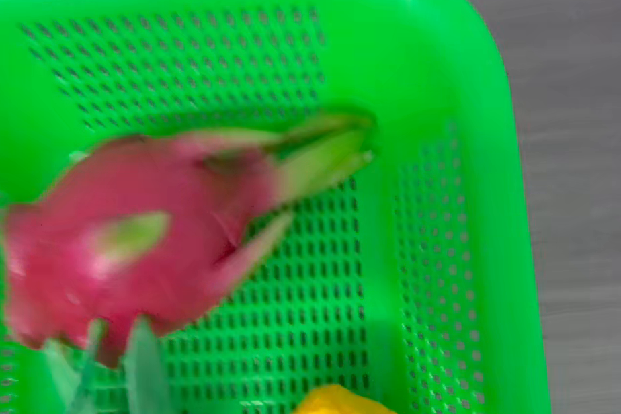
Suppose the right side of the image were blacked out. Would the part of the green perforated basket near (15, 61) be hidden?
no
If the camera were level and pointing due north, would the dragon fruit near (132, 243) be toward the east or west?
west
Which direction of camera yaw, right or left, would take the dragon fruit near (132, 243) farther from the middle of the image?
right
